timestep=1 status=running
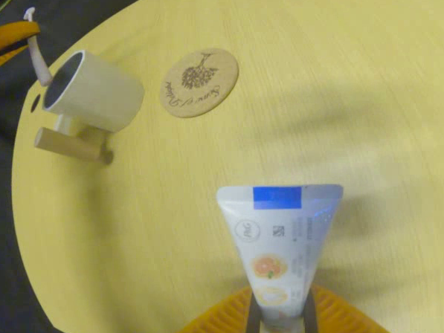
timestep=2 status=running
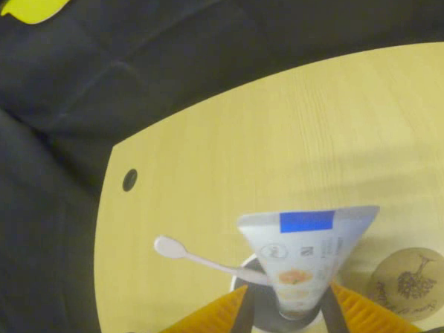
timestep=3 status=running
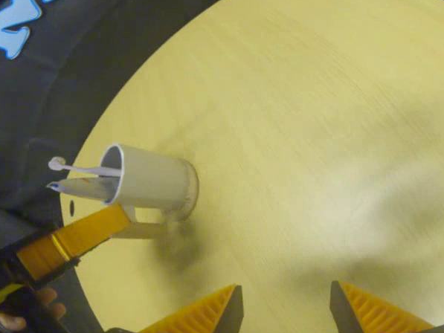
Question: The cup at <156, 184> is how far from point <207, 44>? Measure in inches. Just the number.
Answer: 13.5

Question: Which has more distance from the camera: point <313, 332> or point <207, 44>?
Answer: point <207, 44>

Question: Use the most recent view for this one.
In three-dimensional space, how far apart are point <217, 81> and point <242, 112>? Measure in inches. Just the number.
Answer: 3.8

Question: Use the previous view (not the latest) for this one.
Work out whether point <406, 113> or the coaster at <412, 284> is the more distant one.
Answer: point <406, 113>

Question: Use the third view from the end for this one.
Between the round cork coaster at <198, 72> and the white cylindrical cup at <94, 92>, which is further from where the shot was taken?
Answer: round cork coaster

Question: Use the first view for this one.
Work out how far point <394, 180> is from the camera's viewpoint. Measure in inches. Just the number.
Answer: 5.9

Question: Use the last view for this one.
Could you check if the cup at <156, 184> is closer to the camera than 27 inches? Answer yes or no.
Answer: Yes

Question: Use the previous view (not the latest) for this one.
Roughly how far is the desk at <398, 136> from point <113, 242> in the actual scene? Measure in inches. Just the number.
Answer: 22.1

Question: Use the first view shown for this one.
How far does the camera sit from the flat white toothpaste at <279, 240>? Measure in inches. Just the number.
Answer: 3.0

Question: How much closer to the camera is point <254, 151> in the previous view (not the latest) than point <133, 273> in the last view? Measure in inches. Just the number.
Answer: 2.7

